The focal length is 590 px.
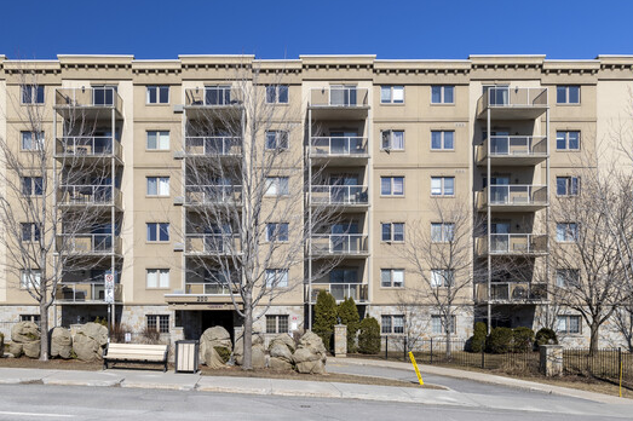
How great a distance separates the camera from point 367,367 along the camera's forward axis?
82.5 feet

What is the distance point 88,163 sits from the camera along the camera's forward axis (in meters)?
34.5

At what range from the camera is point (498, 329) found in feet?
104

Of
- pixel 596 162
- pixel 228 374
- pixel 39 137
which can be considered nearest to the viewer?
pixel 228 374

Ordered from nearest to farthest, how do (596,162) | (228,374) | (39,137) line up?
(228,374) → (39,137) → (596,162)

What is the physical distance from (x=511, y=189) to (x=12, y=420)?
100ft

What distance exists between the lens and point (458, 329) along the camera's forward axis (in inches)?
1373

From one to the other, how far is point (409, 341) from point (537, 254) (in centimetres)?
878

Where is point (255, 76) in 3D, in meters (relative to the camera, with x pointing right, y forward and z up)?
(-2.06, 19.95, 4.56)

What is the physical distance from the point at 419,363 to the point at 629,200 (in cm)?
1131

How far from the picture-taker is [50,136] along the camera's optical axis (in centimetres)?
3509

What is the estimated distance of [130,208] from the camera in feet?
116

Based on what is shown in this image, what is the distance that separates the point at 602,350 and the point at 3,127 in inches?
1435

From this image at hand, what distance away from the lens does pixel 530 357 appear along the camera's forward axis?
27.3 meters

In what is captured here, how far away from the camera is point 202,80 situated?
3525 centimetres

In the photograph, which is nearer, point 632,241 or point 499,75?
point 632,241

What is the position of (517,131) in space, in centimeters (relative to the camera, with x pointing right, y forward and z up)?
(1234, 3633, 488)

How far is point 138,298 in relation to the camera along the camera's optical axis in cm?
3498

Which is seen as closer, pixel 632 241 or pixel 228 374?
pixel 228 374

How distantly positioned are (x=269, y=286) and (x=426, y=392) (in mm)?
18169

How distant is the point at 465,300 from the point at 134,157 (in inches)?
845

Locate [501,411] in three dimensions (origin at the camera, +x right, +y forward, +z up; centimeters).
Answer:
(449, 1447, -489)
